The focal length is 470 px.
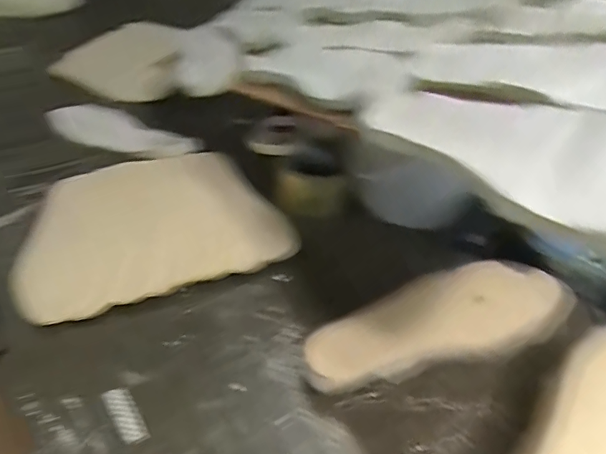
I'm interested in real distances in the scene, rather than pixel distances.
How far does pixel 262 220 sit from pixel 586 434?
44.4 centimetres

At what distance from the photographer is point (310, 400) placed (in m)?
0.450

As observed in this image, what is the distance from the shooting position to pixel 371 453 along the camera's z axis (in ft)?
1.384

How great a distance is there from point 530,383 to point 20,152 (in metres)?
0.718

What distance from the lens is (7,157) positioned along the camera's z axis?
683 millimetres

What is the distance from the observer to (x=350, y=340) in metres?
0.465

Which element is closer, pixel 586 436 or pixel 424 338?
pixel 586 436

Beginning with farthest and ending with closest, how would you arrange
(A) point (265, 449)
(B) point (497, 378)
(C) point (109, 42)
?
(C) point (109, 42), (B) point (497, 378), (A) point (265, 449)

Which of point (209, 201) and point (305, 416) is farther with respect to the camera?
point (209, 201)

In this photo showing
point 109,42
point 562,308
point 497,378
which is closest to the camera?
point 497,378

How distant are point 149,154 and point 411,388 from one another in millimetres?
494

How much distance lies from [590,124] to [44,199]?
61.2cm

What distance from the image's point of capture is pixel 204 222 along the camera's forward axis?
2.107 ft

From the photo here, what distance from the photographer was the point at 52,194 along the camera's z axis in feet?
2.027

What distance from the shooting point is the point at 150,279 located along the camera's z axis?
65.2 centimetres

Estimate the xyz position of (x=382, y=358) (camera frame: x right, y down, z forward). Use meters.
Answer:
(0.078, 0.130, 0.464)

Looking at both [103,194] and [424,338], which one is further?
[103,194]

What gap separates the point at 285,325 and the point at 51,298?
1.035 feet

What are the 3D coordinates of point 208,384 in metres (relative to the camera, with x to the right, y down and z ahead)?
(-0.093, 0.154, 0.461)

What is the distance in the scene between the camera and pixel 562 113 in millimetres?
326

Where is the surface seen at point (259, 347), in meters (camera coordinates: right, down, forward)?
(-0.046, 0.127, 0.497)

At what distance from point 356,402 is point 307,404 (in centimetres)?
4.7

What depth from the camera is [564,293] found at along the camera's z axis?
0.533 metres
